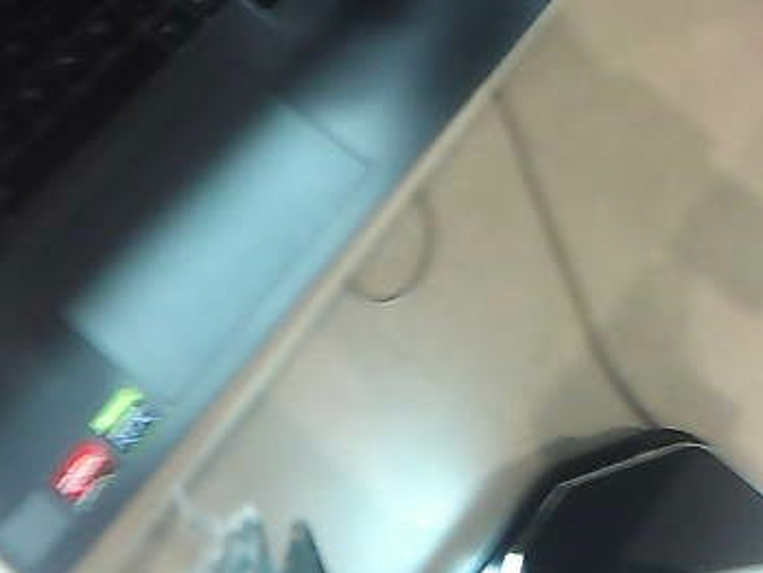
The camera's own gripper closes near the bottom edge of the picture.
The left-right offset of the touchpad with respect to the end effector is forty-six millimetres to the left.
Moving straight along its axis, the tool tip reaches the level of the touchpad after two hundred sixty-eight millimetres.
